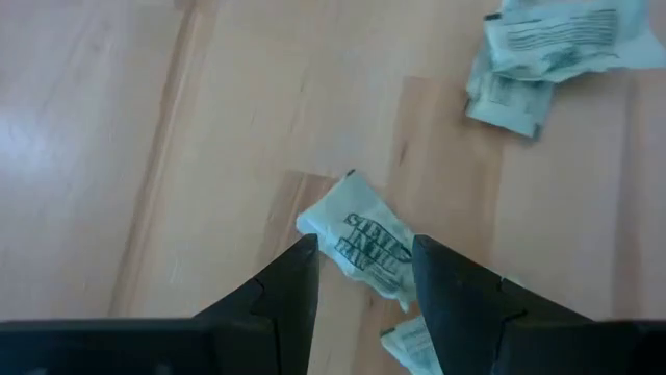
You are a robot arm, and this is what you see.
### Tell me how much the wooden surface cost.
I can't tell what the wooden surface cost from this photo.

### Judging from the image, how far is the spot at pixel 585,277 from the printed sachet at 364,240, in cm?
8.1 cm

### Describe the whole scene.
A black two-fingered gripper reaches in from the bottom of the picture over a light wooden surface with visible planks. Small pale printed packets lie on the wood, with one between the fingers, another partly hidden just below it, and more overlapping at the top right.

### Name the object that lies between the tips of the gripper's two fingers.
It is a small, pale packet with dark printing on it.

